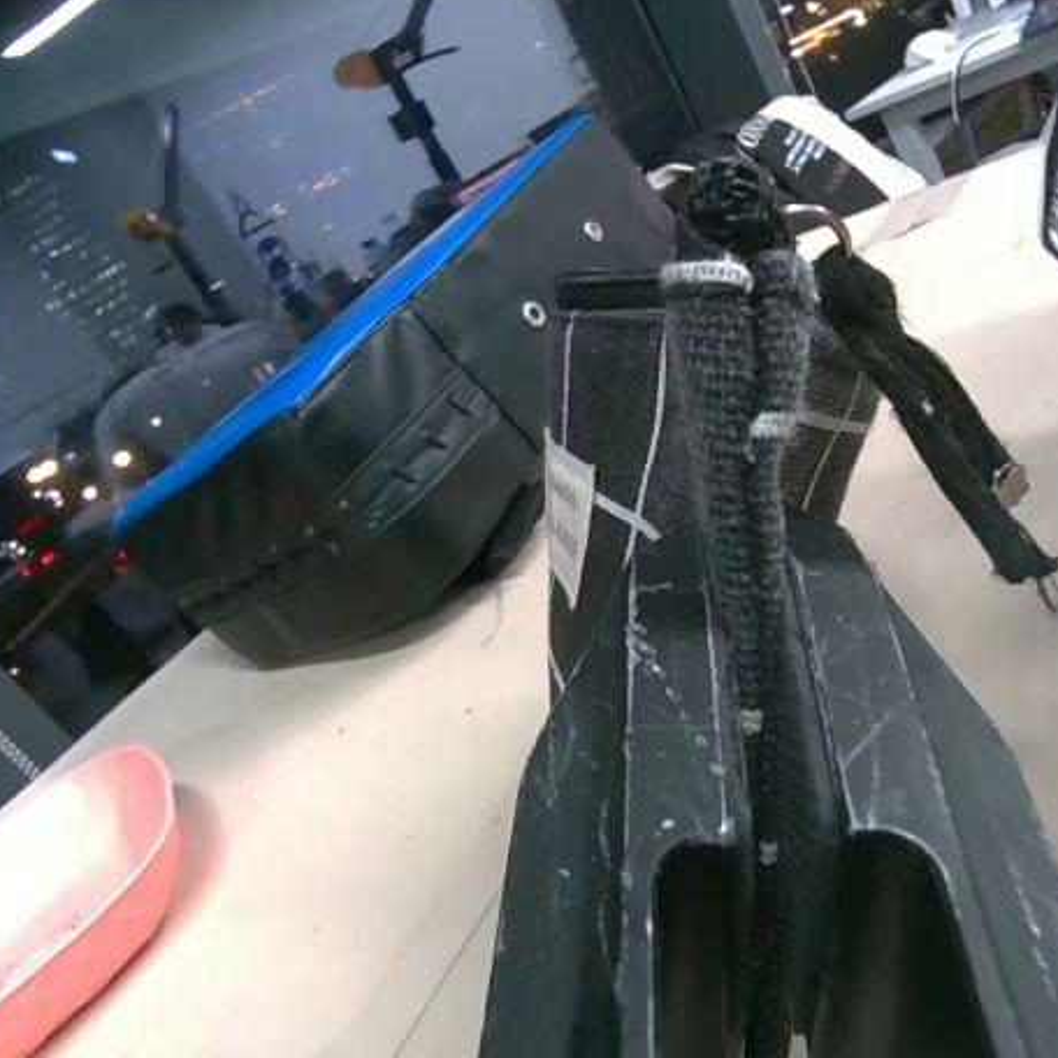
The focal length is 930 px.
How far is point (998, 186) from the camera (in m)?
0.539
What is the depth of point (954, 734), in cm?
6.3
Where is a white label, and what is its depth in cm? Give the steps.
Pixel: (567, 476)
Opposite edges: (570, 453), (570, 604)
Apparent size = 604 − 453 = 151 px
True size ≈ 2.5 cm
Depth = focal length × true size ÷ apparent size = 930 × 2.5 ÷ 151 = 15.4 cm
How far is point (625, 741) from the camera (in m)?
0.063
